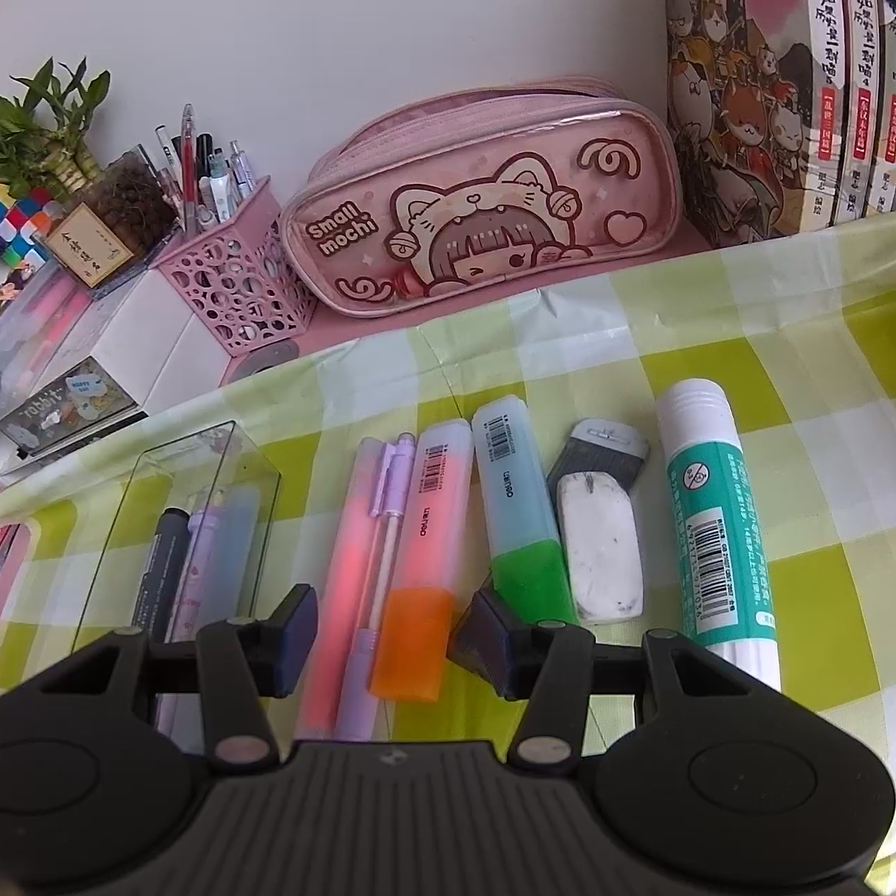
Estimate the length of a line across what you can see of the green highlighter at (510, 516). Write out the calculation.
Real size ≈ 2.4 cm
Endpoints: (486, 522), (552, 507)
Apparent size = √((552 - 486)² + (522 - 507)²) = 68 px
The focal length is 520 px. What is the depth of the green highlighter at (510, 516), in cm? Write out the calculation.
Distance = focal length × real size / apparent size = 520 × 2.4 / 68 = 18.4 cm
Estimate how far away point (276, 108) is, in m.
0.270
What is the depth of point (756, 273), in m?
0.167
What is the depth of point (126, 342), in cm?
27.6
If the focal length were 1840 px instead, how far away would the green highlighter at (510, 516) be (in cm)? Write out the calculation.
Distance = focal length × real size / apparent size = 1840 × 2.4 / 68 = 64.9 cm
